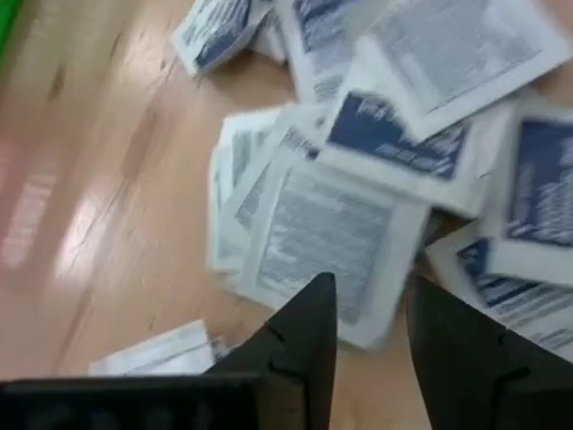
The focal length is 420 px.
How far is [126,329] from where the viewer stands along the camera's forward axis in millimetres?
188

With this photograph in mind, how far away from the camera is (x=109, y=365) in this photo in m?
0.186

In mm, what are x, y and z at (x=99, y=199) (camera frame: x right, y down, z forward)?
(-84, -7, 202)

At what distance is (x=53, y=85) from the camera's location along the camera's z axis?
0.223 m

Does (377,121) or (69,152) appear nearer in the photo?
(377,121)

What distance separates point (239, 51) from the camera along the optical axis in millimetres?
170

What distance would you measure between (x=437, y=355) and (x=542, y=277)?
0.167ft

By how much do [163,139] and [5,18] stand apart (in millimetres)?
129

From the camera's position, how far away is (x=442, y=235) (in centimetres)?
12.6

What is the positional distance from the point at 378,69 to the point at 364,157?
2.8cm

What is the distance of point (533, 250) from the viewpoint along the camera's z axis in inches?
4.29

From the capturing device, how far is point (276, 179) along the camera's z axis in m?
0.138

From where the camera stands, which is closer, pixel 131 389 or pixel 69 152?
pixel 131 389

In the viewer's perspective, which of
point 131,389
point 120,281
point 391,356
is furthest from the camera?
point 120,281

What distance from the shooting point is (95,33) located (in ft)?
0.694

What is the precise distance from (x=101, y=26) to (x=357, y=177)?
15.7 cm

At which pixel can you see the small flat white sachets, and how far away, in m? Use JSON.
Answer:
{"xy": [331, 229], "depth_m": 0.130}

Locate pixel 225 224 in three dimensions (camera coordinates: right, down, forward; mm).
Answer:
(-21, 3, 153)
